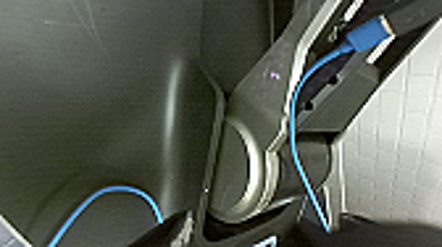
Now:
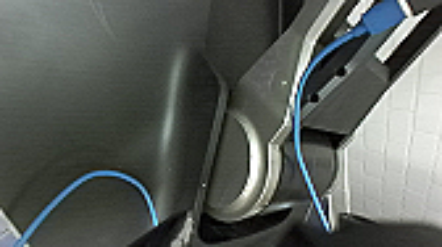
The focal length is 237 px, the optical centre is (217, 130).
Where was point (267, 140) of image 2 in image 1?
[264, 148]
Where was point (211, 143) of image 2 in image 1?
[211, 150]
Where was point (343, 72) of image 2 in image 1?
[335, 80]
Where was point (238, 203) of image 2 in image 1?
[240, 205]
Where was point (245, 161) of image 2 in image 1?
[245, 168]
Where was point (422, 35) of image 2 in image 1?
[410, 36]
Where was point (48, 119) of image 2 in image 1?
[53, 143]
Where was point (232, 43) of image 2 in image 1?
[225, 43]
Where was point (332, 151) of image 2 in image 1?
[327, 146]
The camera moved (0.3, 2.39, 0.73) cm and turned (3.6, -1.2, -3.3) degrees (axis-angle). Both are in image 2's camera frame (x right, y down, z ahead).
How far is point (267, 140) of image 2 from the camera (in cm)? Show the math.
Same point in image 1: (264, 148)
Lens distortion: small
Corrected for the turn = (264, 148) rotated by (-3.6, 1.2, 3.3) degrees = (268, 166)
Parallax in y = 166 - 140 = 26 px
Pixels from centre = 166 - 130 = 36 px
Depth = (focal length * move down - pixels from centre * move ahead) / parallax = (237 * 2.39 - 36 * 0.73) / 26 = (566.43 - 26.28) / 26 = 540.15 / 26 = 20.8 cm
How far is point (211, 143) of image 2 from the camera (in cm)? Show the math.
Same point in image 1: (211, 150)
Lens distortion: small
Corrected for the turn = (211, 150) rotated by (-3.6, 1.2, 3.3) degrees = (214, 165)
Parallax in y = 165 - 143 = 22 px
Pixels from centre = 165 - 130 = 35 px
Depth = (focal length * move down - pixels from centre * move ahead) / parallax = (237 * 2.39 - 35 * 0.73) / 22 = (566.43 - 25.55) / 22 = 540.88 / 22 = 24.6 cm
